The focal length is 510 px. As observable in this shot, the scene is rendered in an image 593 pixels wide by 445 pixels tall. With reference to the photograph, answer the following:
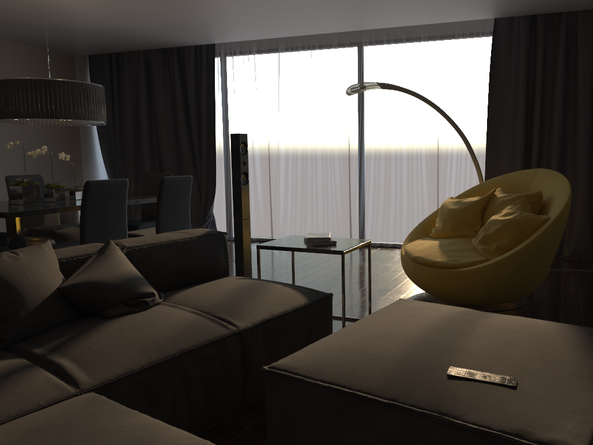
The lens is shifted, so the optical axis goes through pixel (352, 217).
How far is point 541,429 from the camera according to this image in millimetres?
1323

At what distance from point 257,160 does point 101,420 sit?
551 centimetres

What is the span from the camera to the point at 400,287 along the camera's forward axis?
4.34 metres

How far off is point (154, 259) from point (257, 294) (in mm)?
613

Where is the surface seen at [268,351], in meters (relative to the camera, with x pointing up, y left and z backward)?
(-0.59, 0.37, -2.25)

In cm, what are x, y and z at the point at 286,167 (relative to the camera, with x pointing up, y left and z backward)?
(65, 85, -657)

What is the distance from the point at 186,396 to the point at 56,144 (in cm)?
596

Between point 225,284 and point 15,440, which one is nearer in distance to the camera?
point 15,440

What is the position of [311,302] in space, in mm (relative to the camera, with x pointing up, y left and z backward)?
(-427, 207, -2552)

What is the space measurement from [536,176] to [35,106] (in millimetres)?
3905

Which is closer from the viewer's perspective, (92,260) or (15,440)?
(15,440)

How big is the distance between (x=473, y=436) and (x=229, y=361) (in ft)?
3.55

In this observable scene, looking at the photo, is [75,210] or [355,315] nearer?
[355,315]

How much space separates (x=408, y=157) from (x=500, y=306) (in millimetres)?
2810

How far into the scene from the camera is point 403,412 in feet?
4.83

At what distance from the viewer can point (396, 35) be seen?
19.7 ft

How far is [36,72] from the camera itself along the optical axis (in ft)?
20.8

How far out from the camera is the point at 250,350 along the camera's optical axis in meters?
2.16

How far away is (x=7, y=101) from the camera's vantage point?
383 cm

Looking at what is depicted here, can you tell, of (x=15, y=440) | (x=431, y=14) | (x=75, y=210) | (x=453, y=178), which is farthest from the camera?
(x=453, y=178)

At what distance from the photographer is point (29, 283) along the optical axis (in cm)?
198

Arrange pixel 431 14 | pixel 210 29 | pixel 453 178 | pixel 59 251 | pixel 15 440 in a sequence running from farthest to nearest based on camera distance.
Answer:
pixel 453 178, pixel 210 29, pixel 431 14, pixel 59 251, pixel 15 440

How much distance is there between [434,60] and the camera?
5871 millimetres
